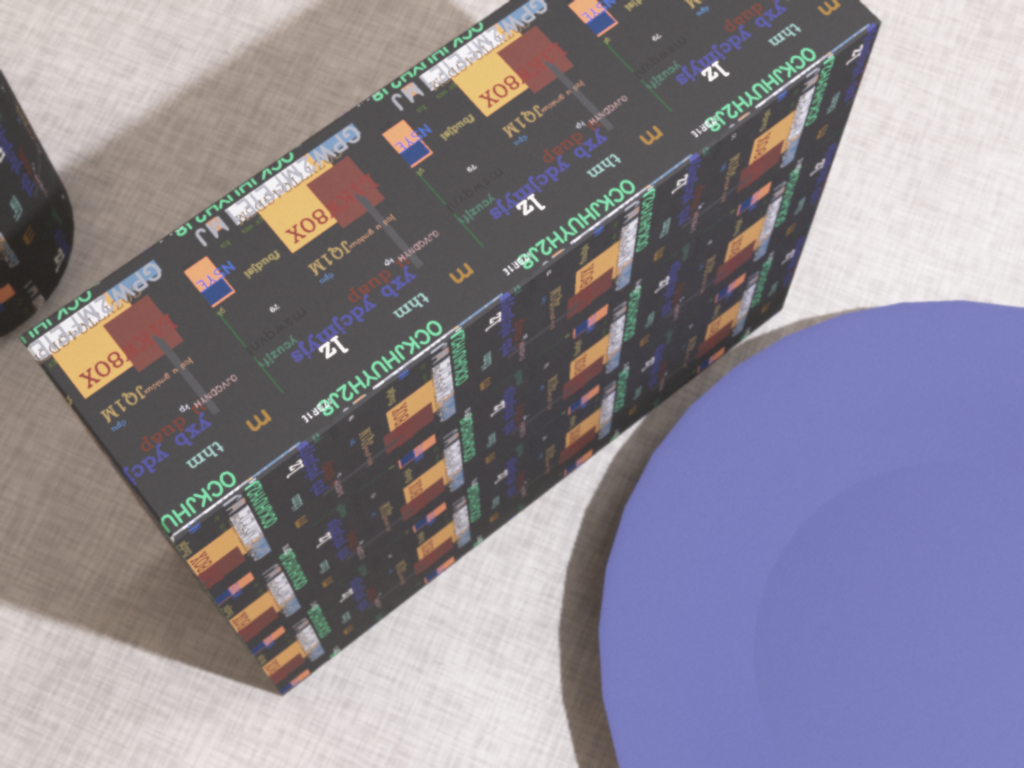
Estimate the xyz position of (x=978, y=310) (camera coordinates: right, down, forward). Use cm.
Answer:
(14.4, -2.3, 51.8)

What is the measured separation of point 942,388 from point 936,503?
0.04 meters

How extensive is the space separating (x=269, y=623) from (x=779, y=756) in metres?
0.16

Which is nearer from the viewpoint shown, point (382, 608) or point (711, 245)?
point (711, 245)

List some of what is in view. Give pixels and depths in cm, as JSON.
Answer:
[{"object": "box", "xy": [455, 297], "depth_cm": 36.5}]

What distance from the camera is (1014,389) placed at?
0.52 metres

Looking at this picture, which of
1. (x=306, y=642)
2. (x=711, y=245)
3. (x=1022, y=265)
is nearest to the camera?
(x=711, y=245)

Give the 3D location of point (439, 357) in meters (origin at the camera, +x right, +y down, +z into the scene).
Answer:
(-0.016, -0.006, 0.366)

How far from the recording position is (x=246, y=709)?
499 mm

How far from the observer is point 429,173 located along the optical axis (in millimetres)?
376

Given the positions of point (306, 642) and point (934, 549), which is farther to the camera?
point (934, 549)

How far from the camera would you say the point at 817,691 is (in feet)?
1.62

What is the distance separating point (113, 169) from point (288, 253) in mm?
219

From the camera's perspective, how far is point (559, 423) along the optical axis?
0.47m

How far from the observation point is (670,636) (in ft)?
1.61

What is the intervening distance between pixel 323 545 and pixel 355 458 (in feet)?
0.14

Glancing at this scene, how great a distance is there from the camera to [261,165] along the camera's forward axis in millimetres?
566

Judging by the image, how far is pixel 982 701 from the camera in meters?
0.49
